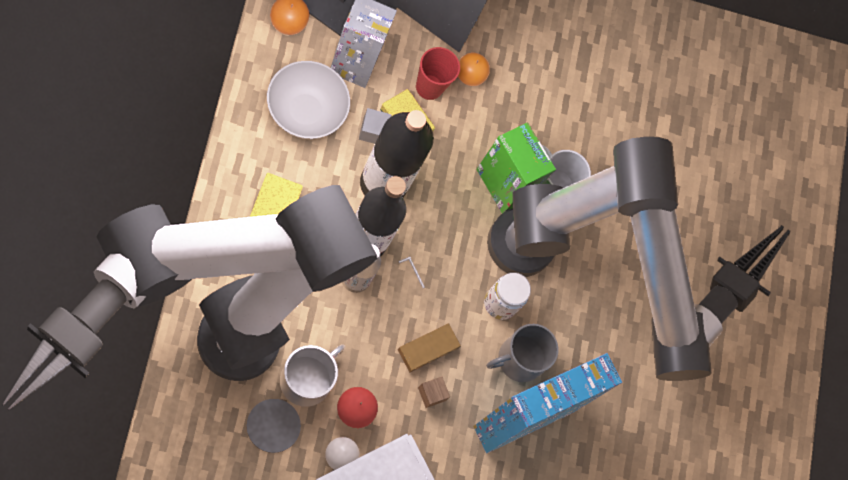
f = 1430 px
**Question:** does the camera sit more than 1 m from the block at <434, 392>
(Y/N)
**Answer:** Y

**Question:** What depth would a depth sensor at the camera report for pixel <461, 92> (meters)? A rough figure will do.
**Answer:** 2.7

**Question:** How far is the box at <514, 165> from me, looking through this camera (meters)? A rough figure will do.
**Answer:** 2.4

